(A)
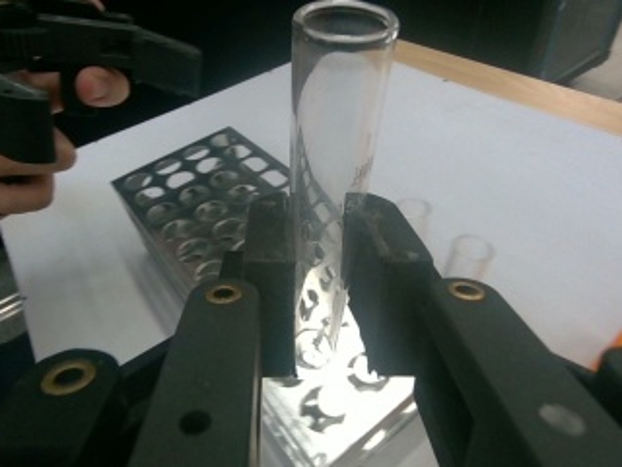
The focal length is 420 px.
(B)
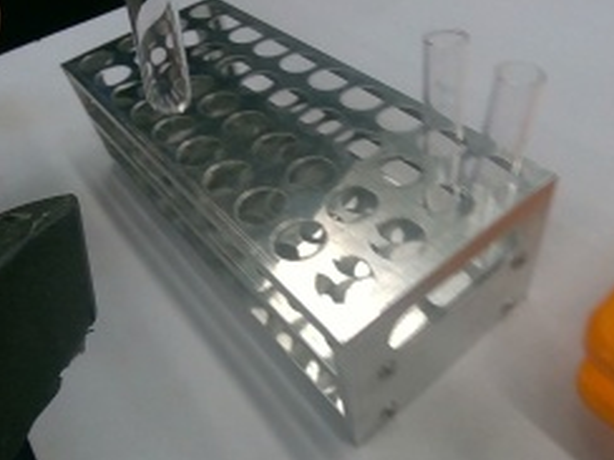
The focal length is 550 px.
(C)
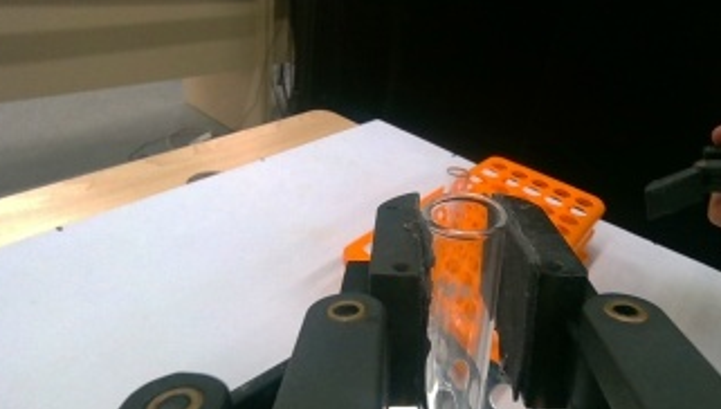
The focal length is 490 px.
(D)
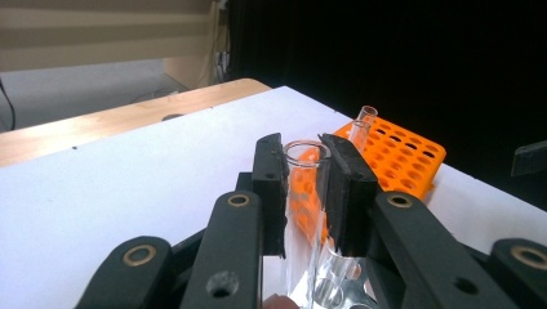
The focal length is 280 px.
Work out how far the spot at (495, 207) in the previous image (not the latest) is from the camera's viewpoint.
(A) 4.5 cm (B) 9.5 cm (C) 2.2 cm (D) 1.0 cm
B
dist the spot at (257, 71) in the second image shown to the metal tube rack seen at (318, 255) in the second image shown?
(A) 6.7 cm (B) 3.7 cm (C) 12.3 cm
C
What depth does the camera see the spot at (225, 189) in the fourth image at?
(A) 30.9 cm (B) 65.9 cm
A
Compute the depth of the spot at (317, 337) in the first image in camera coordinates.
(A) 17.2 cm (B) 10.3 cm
B
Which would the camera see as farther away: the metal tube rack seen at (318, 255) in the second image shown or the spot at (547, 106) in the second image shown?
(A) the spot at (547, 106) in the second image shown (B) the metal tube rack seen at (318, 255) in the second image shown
A
